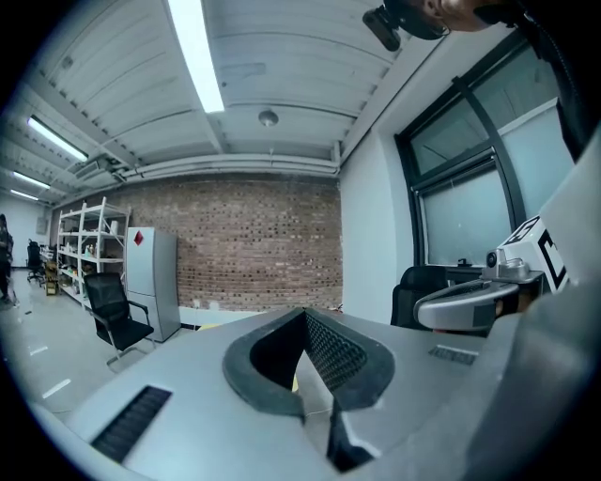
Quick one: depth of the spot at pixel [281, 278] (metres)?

Approx. 2.02 m

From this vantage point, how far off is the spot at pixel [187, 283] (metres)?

Approx. 1.75 m

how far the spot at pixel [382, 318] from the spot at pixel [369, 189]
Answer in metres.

Approx. 1.43 m

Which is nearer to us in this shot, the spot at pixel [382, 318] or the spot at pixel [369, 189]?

The spot at pixel [382, 318]

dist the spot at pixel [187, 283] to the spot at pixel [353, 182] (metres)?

Approx. 2.86 m

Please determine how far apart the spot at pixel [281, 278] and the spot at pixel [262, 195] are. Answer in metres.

Approx. 1.28 m

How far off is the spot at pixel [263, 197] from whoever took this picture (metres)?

Approx. 2.08 m

